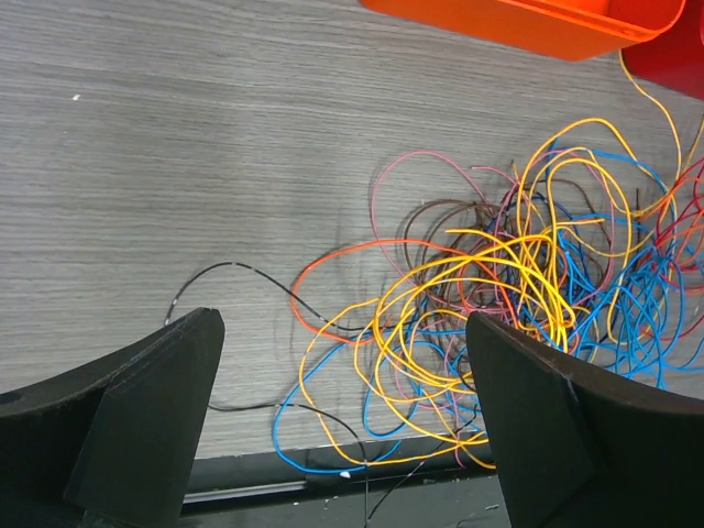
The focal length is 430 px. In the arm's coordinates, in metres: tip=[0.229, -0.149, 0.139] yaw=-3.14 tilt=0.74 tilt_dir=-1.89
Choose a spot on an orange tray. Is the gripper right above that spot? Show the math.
Orange tray: at (570, 30)
Spot straight below the gripper: (288, 260)
Error right in the image ≈ 0.153 m
Error up in the image ≈ 0.132 m
Image right, in the arm's axes = (cos(yaw), sin(yaw)) = (cos(-3.14), sin(-3.14)) = (-1.000, -0.002)
Image up, in the arm's axes = (-sin(yaw), cos(yaw)) = (0.002, -1.000)
Move = error right × image right + error up × image up = 0.153 × (-1.000, -0.002) + 0.132 × (0.002, -1.000) = (-0.153, -0.132) m
Goal = tip + move = (0.229, -0.149) + (-0.153, -0.132) = (0.076, -0.281) m
Distance to move = √((-0.153)² + (-0.132)²) = 0.202 m
Lined up (within 0.02 m)? 0.202 ≥ 0.02, so no
